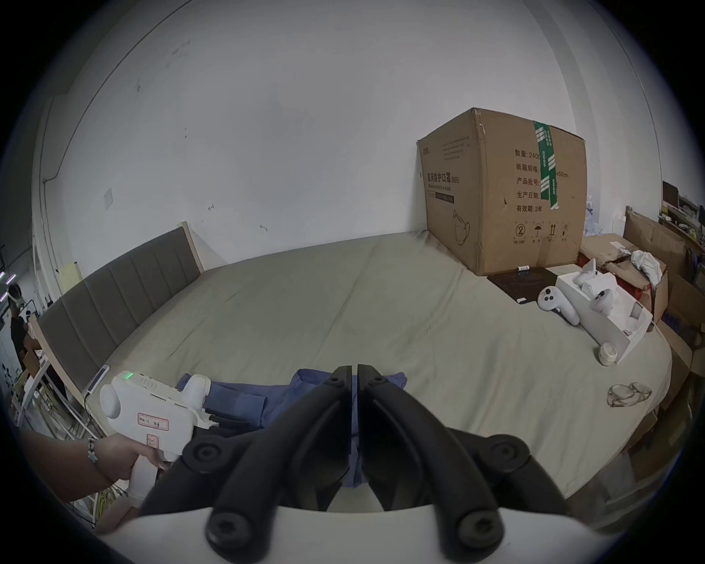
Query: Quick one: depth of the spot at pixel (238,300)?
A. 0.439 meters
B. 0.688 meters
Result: B.
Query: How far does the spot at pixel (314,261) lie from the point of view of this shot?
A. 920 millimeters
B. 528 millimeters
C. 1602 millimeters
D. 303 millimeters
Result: A.
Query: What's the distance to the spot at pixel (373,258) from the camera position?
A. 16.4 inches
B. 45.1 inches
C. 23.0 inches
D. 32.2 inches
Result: D.
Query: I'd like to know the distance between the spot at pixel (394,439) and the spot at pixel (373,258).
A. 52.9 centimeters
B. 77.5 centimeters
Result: B.
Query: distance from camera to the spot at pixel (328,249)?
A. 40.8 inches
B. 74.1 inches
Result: A.
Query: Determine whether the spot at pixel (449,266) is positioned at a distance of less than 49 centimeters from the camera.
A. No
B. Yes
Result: A.
